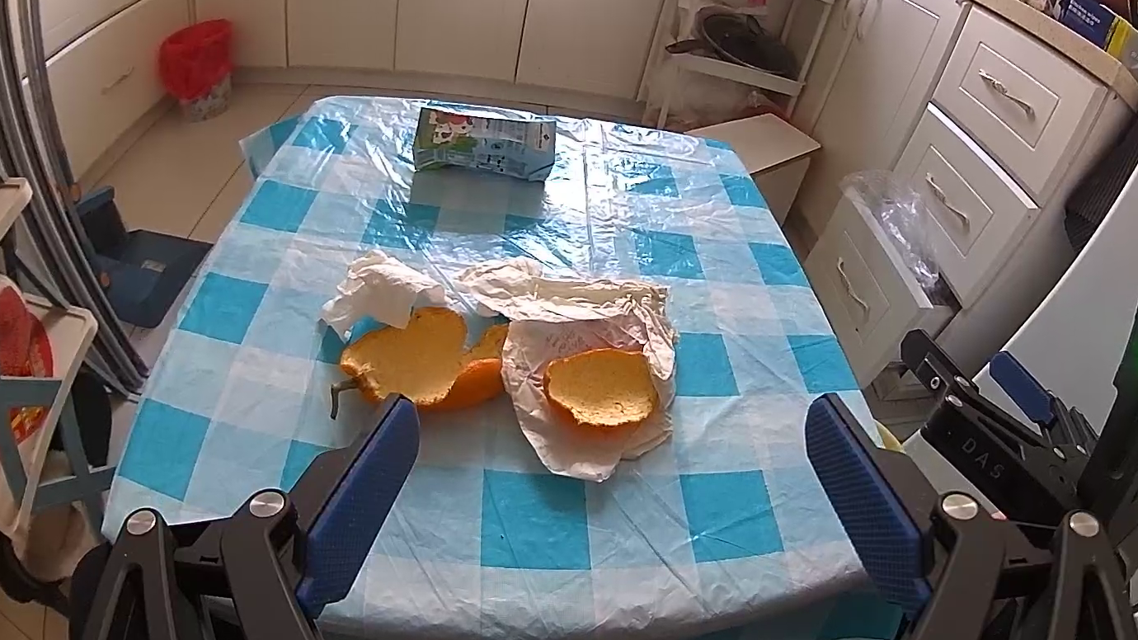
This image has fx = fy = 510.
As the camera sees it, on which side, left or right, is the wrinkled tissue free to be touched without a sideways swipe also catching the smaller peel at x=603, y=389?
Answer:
left
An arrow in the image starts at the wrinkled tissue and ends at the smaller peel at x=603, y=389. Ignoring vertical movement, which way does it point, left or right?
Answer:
right
